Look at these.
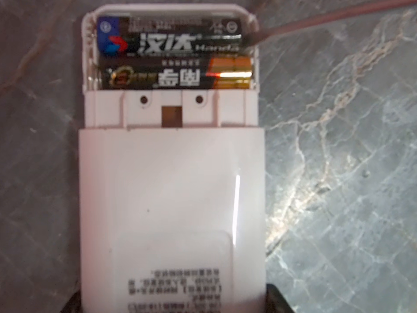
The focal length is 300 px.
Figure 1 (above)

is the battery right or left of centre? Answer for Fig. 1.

left

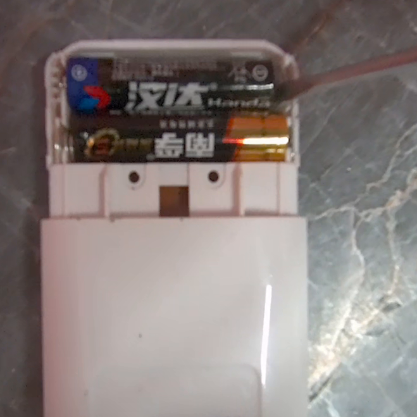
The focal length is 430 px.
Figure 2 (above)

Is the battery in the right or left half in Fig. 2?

left

